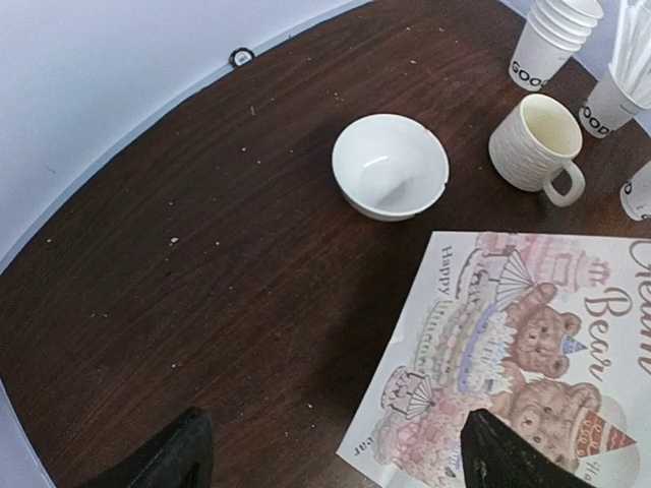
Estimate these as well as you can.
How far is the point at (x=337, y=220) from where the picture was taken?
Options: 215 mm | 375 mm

375 mm

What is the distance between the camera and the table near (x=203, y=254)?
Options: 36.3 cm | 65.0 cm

36.3 cm

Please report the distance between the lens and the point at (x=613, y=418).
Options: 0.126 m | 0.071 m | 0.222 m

0.126 m

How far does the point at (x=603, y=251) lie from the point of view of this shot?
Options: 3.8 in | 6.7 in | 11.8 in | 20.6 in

6.7 in

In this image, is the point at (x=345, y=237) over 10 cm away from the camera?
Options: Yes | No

Yes

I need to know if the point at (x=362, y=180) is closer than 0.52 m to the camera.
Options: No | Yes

Yes

